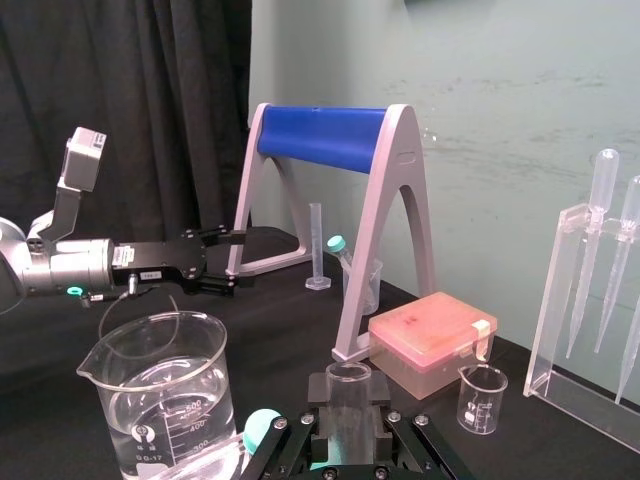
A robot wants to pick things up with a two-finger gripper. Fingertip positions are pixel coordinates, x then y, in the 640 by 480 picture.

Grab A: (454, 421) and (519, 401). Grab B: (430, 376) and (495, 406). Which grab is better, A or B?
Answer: A

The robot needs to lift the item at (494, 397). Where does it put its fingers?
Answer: [[443, 393], [516, 413]]

